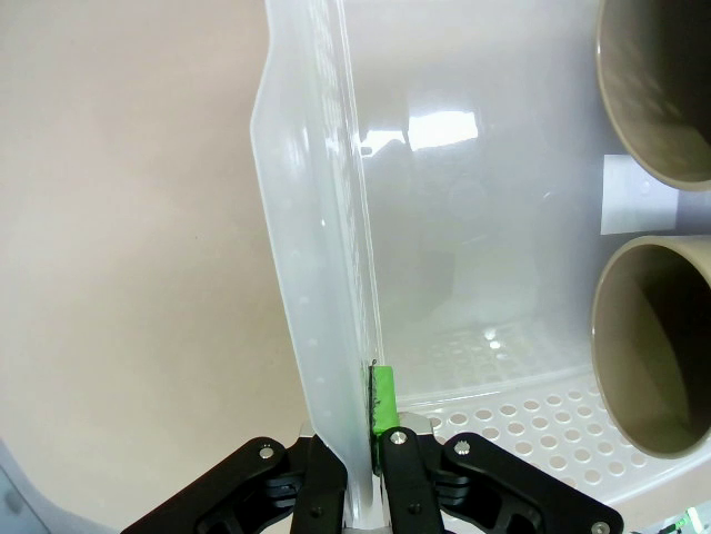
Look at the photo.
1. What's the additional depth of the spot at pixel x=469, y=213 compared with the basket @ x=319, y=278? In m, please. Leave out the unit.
0.095
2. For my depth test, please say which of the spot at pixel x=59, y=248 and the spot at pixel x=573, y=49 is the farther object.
spot at pixel x=59, y=248
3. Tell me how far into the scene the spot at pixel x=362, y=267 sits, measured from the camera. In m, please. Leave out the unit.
0.186
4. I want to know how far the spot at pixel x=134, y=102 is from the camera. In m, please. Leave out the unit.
0.176
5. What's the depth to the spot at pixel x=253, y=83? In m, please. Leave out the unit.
0.168
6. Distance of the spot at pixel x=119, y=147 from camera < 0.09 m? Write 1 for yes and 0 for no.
0
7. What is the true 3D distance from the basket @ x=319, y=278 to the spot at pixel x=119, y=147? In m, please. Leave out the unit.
0.172
